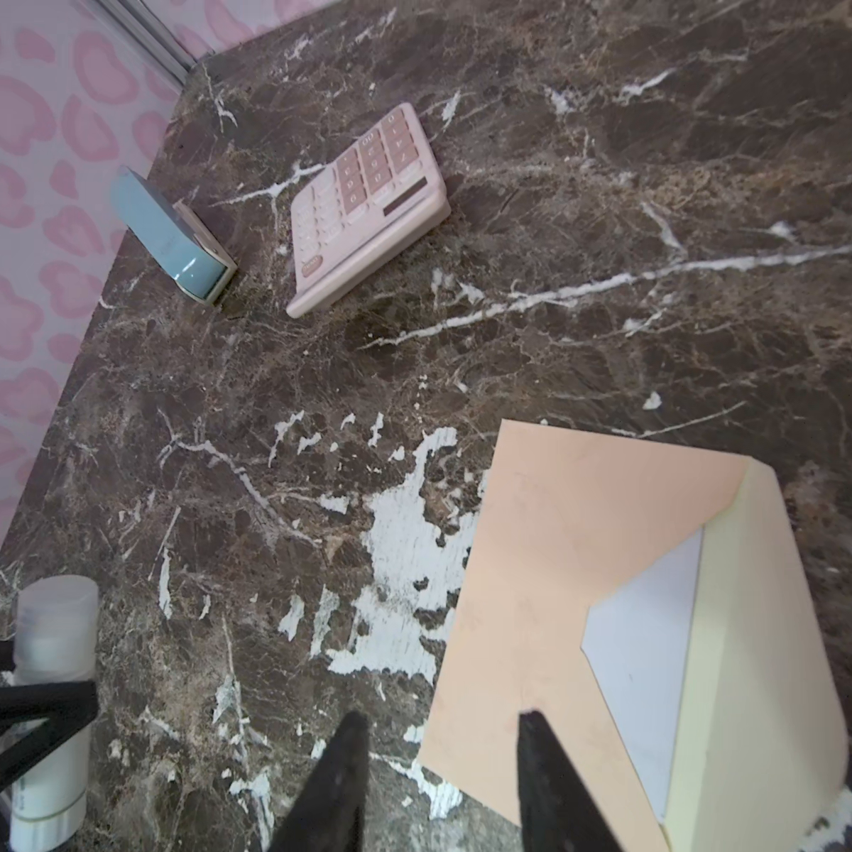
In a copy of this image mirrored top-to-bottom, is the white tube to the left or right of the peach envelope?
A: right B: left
B: left
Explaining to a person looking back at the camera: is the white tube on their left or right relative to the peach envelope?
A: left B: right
B: right
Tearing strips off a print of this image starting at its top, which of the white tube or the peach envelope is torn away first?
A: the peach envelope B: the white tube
B: the white tube
